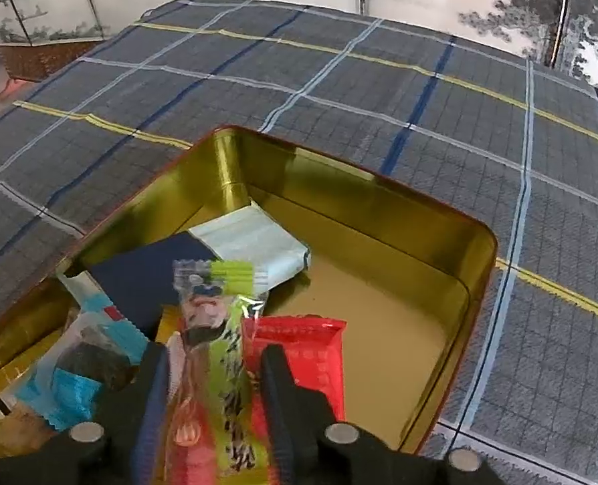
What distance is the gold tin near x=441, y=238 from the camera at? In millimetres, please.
Around 212 mm.
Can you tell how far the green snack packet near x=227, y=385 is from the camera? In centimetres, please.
Looks like 10.6 cm.
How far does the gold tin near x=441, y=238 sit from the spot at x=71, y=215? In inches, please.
I'd say 9.7 in.
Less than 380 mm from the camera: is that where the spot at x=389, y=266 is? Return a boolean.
True
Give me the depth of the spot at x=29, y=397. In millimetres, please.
127 mm from the camera.
